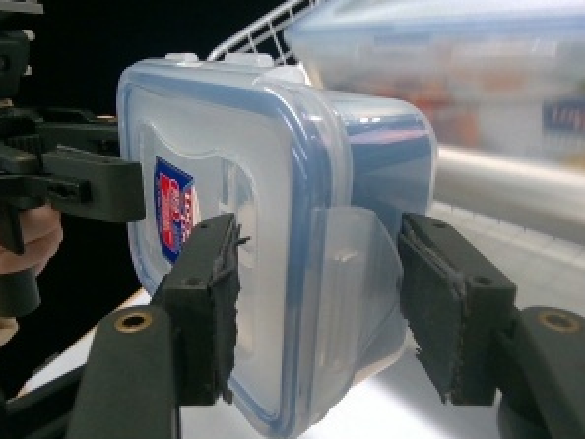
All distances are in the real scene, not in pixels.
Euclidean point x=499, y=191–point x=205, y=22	1.123 m
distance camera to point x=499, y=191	0.186 m
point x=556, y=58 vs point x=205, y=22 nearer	point x=556, y=58
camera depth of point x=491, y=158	0.194 m
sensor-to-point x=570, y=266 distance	0.354 m
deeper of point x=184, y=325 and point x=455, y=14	point x=455, y=14
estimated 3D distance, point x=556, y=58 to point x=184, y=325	0.144 m
